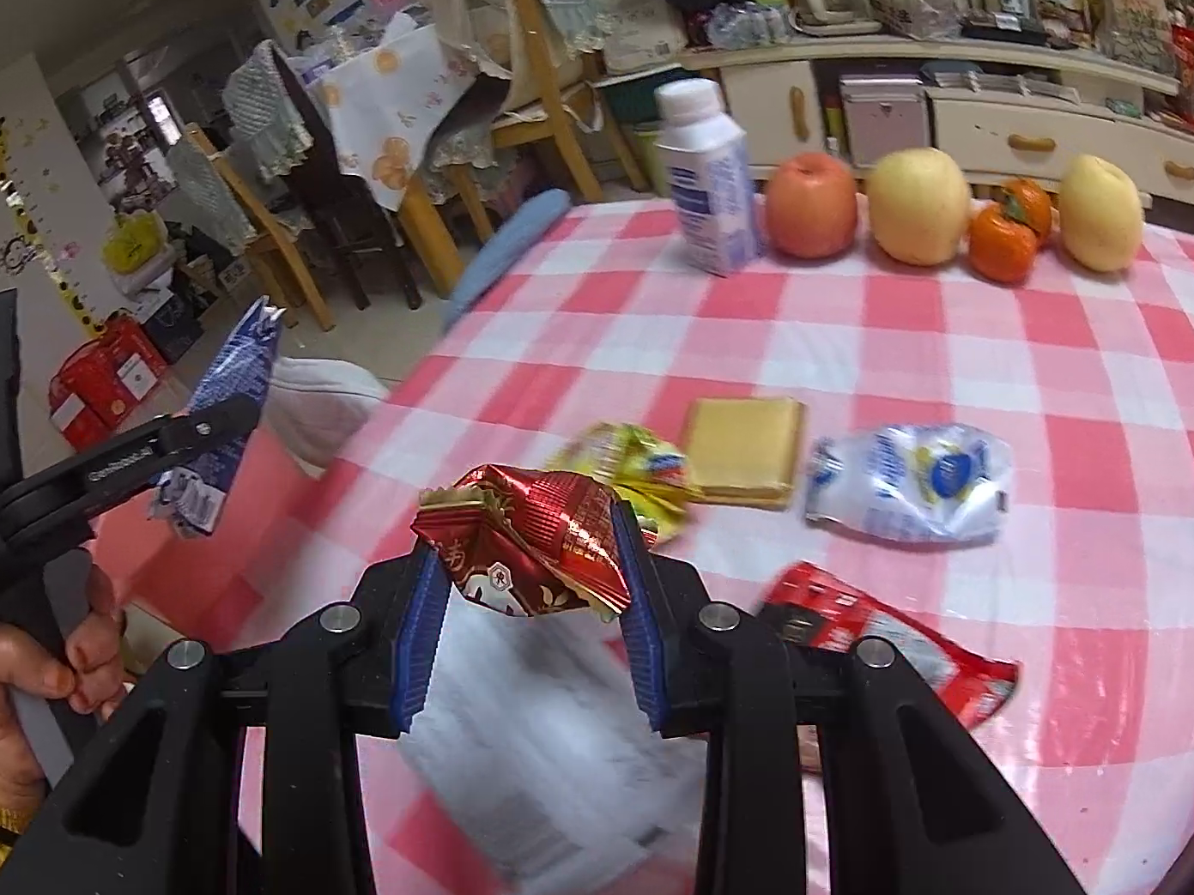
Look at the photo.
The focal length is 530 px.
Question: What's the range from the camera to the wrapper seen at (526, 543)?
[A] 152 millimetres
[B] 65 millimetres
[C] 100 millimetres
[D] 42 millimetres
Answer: C

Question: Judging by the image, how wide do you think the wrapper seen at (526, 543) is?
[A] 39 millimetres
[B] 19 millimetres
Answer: A

